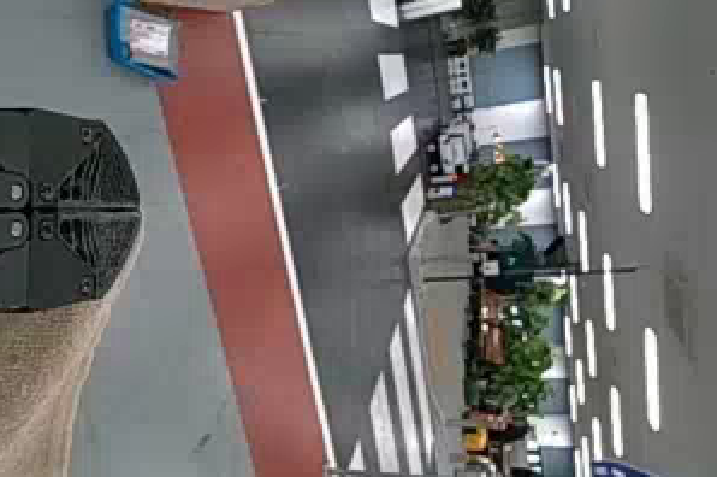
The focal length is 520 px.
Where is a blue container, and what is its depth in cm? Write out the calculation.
Position in the image: (121, 39)
Edges: (109, 38), (174, 38)
Size in the image = 174 − 109 = 65 px
Real size ≈ 22.8 cm
Distance = focal length × real size / size in the image = 520 × 22.8 / 65 = 182.4 cm
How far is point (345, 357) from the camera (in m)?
3.922
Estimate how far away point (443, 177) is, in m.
9.207
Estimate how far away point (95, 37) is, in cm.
176.8
